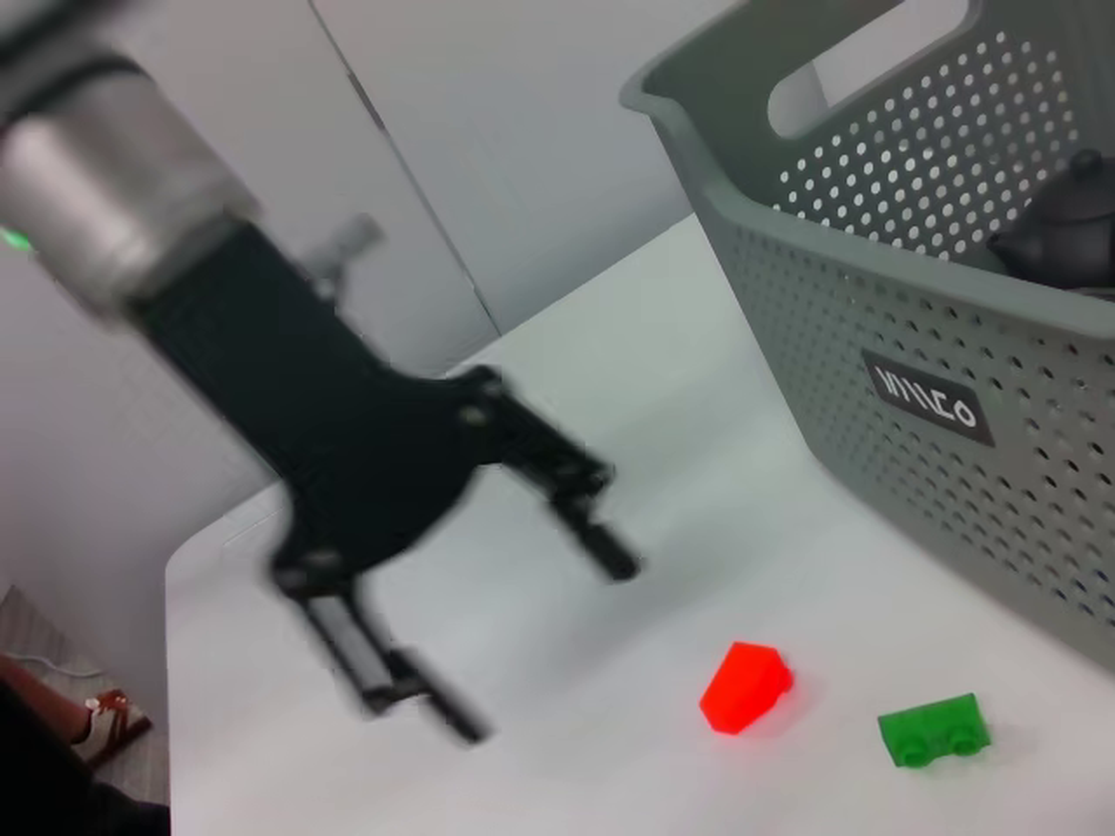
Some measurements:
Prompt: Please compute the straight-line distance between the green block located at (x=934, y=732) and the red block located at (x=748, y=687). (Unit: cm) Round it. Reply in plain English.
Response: The direct distance between the green block located at (x=934, y=732) and the red block located at (x=748, y=687) works out to 7 centimetres.

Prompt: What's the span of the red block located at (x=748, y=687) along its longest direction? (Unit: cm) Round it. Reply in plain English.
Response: The actual length of the red block located at (x=748, y=687) is close to 4 centimetres.

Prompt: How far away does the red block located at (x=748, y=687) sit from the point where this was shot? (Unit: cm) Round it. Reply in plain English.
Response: The red block located at (x=748, y=687) sits 39 centimetres from the camera.

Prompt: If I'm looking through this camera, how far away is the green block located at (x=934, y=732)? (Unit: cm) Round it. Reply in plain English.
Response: The image puts the green block located at (x=934, y=732) at a depth of 34 centimetres.

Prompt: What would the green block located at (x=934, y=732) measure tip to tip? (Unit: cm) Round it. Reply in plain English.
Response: A ruler laid along the green block located at (x=934, y=732) would read about 3 centimetres.

